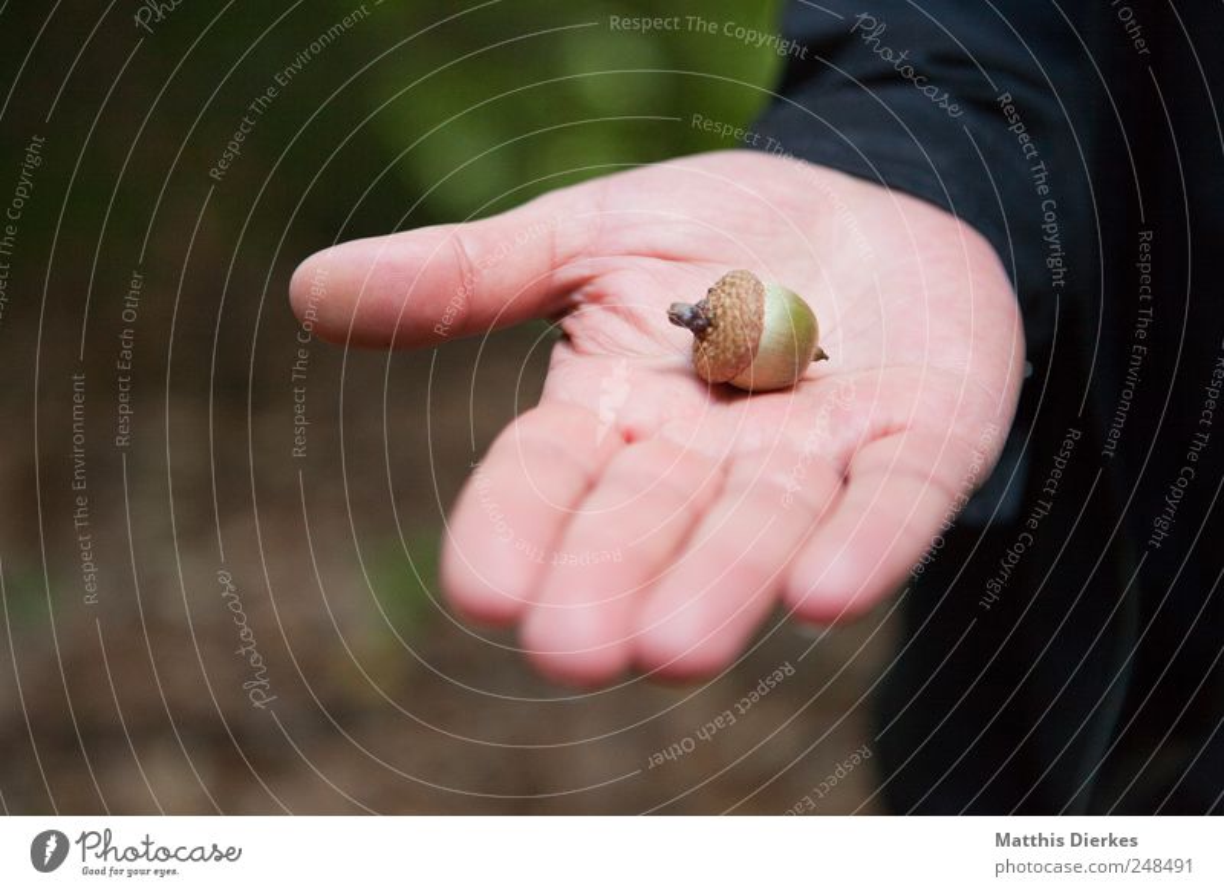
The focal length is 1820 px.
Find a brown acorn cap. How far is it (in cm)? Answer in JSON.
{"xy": [730, 326], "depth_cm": 31.4}
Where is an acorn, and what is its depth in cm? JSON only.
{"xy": [750, 332], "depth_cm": 31.4}
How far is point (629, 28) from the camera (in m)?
0.411
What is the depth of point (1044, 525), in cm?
34.8
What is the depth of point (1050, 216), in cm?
33.6
